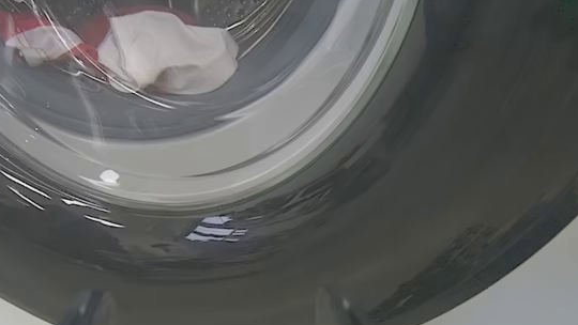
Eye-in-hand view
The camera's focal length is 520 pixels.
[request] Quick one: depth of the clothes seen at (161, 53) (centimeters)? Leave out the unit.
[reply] 46.9
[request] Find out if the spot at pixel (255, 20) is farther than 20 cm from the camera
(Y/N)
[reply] Y
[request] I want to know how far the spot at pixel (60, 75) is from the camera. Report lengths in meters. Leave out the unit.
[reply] 0.432
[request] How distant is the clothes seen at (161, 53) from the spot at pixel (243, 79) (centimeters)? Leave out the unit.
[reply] 8.1
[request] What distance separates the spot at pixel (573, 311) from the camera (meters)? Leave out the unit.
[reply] 0.875
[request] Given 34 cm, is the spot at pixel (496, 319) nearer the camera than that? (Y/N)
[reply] N
